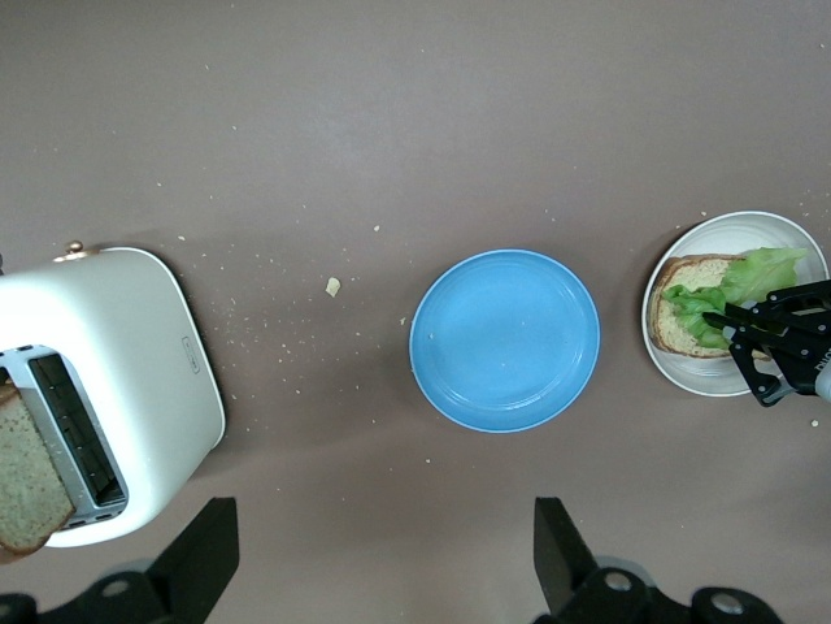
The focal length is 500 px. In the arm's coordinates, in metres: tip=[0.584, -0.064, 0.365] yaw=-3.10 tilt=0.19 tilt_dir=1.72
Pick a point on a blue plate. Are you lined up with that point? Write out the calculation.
Blue plate: at (507, 328)
Where the gripper would land: (401, 279)
Gap right in the image ≈ 0.110 m
Gap up in the image ≈ -0.054 m
Image right, in the arm's axes = (cos(yaw), sin(yaw)) = (cos(-3.10), sin(-3.10)) = (-0.999, -0.042)
Image up, in the arm's axes = (-sin(yaw), cos(yaw)) = (0.042, -0.999)
Move = gap right * image right + gap up * image up = 0.110 * (-0.999, -0.042) + (-0.054) * (0.042, -0.999) = (-0.112, 0.049) m
Goal = tip + move = (0.584, -0.064) + (-0.112, 0.049) = (0.472, -0.015) m
Length of the move = sqrt((-0.112)^2 + 0.049^2) = 0.122 m
Lined up (within 0.02 m)? 0.122 >= 0.02, so no
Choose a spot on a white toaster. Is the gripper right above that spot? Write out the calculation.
White toaster: at (105, 360)
Where the gripper would land: (401, 279)
Gap right in the image ≈ -0.219 m
Gap up in the image ≈ -0.025 m
Image right, in the arm's axes = (cos(yaw), sin(yaw)) = (cos(-3.10), sin(-3.10)) = (-0.999, -0.042)
Image up, in the arm's axes = (-sin(yaw), cos(yaw)) = (0.042, -0.999)
Move = gap right * image right + gap up * image up = -0.219 * (-0.999, -0.042) + (-0.025) * (0.042, -0.999) = (0.218, 0.034) m
Goal = tip + move = (0.584, -0.064) + (0.218, 0.034) = (0.802, -0.030) m
Length of the move = sqrt(0.218^2 + 0.034^2) = 0.221 m
Lined up (within 0.02 m)? 0.221 >= 0.02, so no
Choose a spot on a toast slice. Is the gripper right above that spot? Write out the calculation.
Toast slice: at (35, 503)
Where the gripper would land: (401, 279)
Gap right in the image ≈ -0.267 m
Gap up in the image ≈ -0.121 m
Image right, in the arm's axes = (cos(yaw), sin(yaw)) = (cos(-3.10), sin(-3.10)) = (-0.999, -0.042)
Image up, in the arm's axes = (-sin(yaw), cos(yaw)) = (0.042, -0.999)
Move = gap right * image right + gap up * image up = -0.267 * (-0.999, -0.042) + (-0.121) * (0.042, -0.999) = (0.262, 0.132) m
Goal = tip + move = (0.584, -0.064) + (0.262, 0.132) = (0.846, 0.068) m
Length of the move = sqrt(0.262^2 + 0.132^2) = 0.293 m
Lined up (within 0.02 m)? 0.293 >= 0.02, so no
